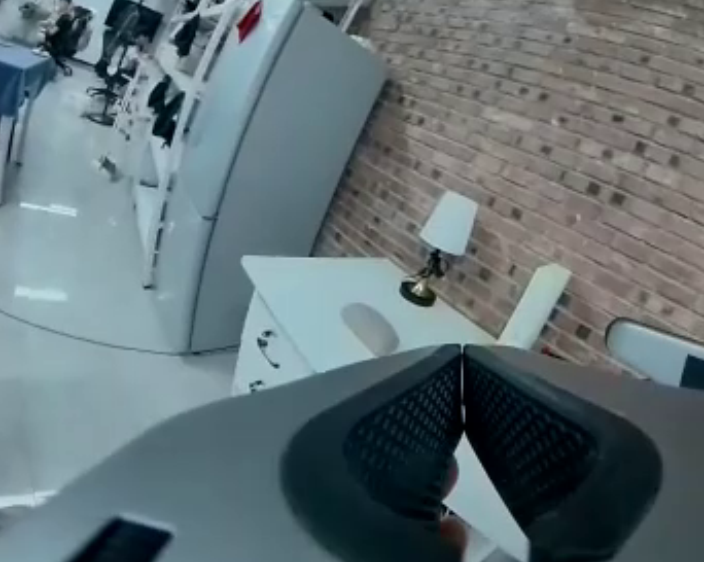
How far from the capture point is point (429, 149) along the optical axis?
1.140m

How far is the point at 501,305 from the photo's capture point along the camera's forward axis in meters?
0.981

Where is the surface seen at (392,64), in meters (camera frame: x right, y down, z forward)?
(0.129, -1.027, 1.270)

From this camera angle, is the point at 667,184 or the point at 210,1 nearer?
the point at 667,184

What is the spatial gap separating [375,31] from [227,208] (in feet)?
3.878

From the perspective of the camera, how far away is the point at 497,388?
0.295 feet

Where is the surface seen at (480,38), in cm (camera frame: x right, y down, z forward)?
(45.6, -97.2, 91.9)

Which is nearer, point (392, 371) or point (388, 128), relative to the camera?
point (392, 371)

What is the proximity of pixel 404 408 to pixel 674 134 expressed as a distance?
41.40 inches

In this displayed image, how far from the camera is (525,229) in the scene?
34.85 inches

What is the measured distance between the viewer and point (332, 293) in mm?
942

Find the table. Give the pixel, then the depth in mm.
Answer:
[299,285], 919 mm

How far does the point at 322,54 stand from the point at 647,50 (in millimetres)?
1177

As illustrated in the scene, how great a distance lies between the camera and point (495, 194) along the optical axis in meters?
0.953

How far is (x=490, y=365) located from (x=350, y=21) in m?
1.945

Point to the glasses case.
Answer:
(371, 326)

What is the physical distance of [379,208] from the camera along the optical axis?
1.350 meters

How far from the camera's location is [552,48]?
0.714m

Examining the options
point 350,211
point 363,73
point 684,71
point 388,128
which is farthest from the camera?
point 350,211
